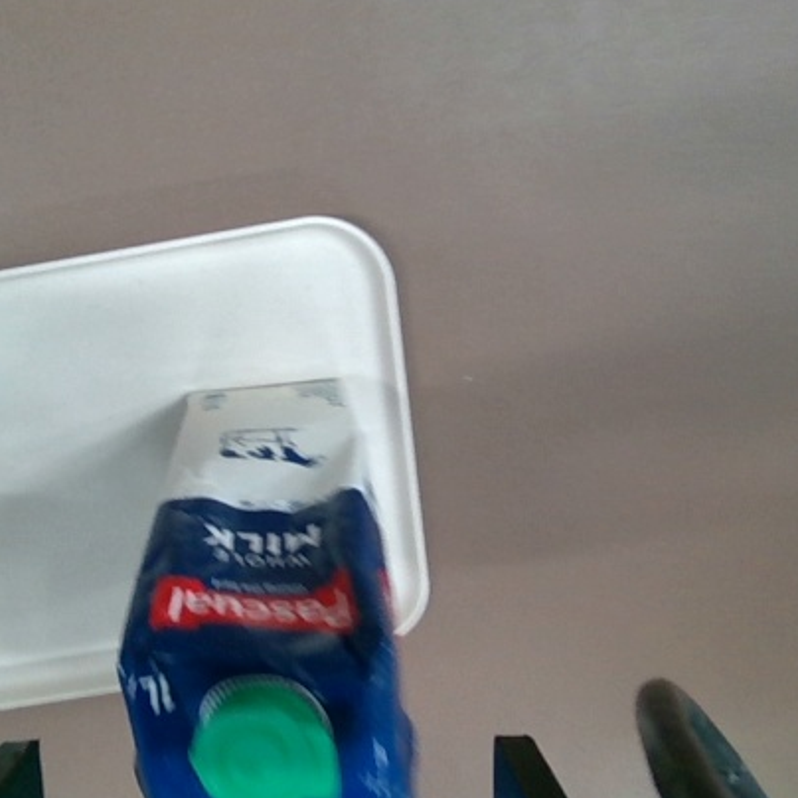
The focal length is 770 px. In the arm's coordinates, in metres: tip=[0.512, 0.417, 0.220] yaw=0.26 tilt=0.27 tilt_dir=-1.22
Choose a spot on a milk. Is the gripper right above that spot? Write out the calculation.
Milk: at (265, 686)
Going straight down, the gripper lands at: (269, 708)
Gap right in the image: about 0.000 m
Gap up in the image: about 0.002 m
Image right, in the arm's axes = (cos(yaw), sin(yaw)) = (cos(0.26), sin(0.26)) = (0.966, 0.257)
Image up, in the arm's axes = (-sin(yaw), cos(yaw)) = (-0.257, 0.966)
Move = gap right * image right + gap up * image up = 0.000 * (0.966, 0.257) + 0.002 * (-0.257, 0.966) = (-0.001, 0.002) m
Target = tip + move = (0.512, 0.417) + (-0.001, 0.002) = (0.511, 0.419) m
Length of the move = sqrt((-0.001)^2 + 0.002^2) = 0.002 m
Lined up (within 0.02 m)? 0.002 < 0.02, so yes
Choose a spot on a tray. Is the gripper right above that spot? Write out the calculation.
Tray: at (40, 490)
Going straight down, the gripper lands at: (269, 708)
Gap right in the image: about -0.117 m
Gap up in the image: about -0.030 m (measured in the arm's xy plane; from this camera angle, the point appears above the landing spot)
Image right, in the arm's axes = (cos(yaw), sin(yaw)) = (cos(0.26), sin(0.26)) = (0.966, 0.257)
Image up, in the arm's axes = (-sin(yaw), cos(yaw)) = (-0.257, 0.966)
Move = gap right * image right + gap up * image up = -0.117 * (0.966, 0.257) + (-0.030) * (-0.257, 0.966) = (-0.105, -0.059) m
Target = tip + move = (0.512, 0.417) + (-0.105, -0.059) = (0.407, 0.358) m
Length of the move = sqrt((-0.105)^2 + (-0.059)^2) = 0.120 m
Lined up (within 0.02 m)? 0.120 >= 0.02, so no
